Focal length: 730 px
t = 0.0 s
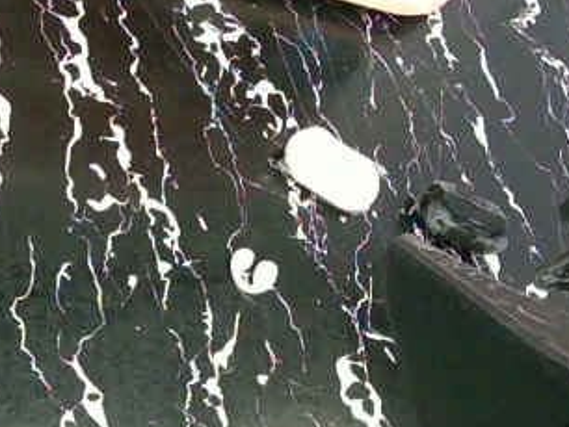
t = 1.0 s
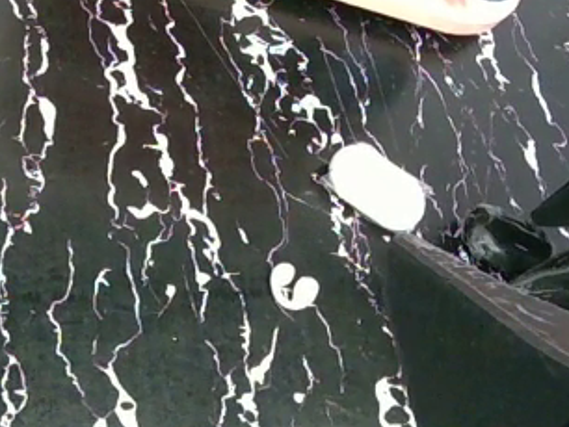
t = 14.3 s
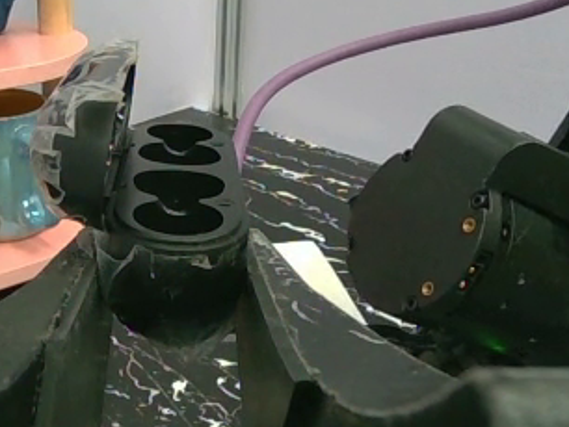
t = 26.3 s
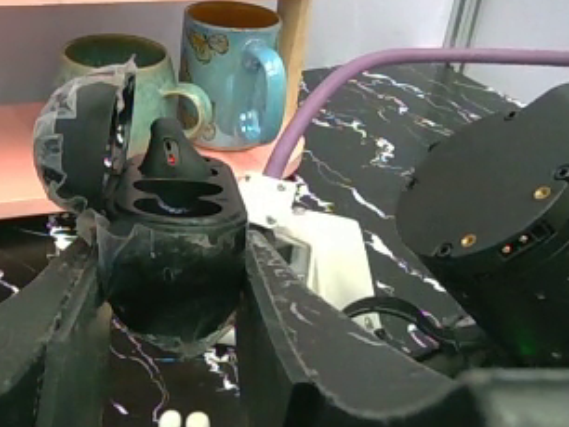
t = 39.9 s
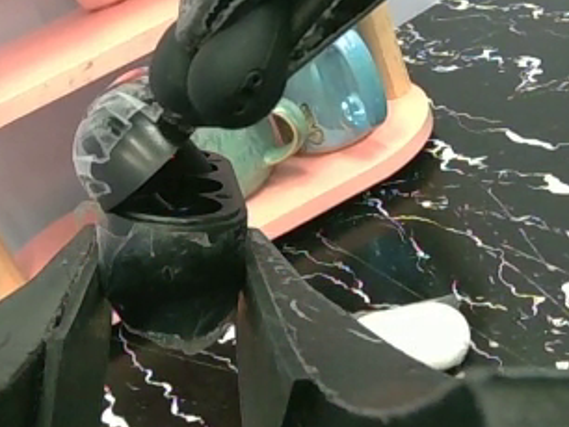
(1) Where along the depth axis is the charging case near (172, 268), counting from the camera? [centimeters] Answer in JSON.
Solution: {"result_cm": 11.2}
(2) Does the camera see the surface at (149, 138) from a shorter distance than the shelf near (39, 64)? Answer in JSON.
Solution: {"result": true}
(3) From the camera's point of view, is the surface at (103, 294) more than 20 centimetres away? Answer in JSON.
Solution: {"result": false}
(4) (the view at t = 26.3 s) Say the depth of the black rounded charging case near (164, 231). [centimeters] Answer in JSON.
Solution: {"result_cm": 11.3}
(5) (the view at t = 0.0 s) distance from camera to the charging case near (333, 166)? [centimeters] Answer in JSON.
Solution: {"result_cm": 47.5}
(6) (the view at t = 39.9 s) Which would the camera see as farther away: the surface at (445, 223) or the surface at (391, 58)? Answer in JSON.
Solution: {"result": "surface at (391, 58)"}
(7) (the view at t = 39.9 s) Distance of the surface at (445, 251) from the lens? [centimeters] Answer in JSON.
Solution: {"result_cm": 48.7}
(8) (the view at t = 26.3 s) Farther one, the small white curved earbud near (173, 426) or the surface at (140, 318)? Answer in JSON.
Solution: {"result": "small white curved earbud near (173, 426)"}
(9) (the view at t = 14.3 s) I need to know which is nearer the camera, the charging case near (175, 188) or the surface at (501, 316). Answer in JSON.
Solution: {"result": "charging case near (175, 188)"}
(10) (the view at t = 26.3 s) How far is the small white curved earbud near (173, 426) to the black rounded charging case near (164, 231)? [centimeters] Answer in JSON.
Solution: {"result_cm": 31.9}
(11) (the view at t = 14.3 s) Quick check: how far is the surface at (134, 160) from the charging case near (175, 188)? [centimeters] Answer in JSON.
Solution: {"result_cm": 0.9}
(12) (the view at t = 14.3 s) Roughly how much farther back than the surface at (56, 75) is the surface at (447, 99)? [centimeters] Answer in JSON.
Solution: {"result_cm": 35.2}
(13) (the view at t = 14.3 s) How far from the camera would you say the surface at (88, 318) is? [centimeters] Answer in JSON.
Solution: {"result_cm": 9.9}
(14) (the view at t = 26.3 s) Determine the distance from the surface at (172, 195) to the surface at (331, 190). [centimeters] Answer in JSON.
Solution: {"result_cm": 55.0}
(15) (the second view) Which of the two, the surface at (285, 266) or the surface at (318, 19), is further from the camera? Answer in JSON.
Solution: {"result": "surface at (318, 19)"}
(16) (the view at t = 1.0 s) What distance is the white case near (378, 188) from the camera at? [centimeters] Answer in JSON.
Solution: {"result_cm": 47.0}
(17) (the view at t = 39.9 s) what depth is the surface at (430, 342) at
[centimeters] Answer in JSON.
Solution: {"result_cm": 40.2}
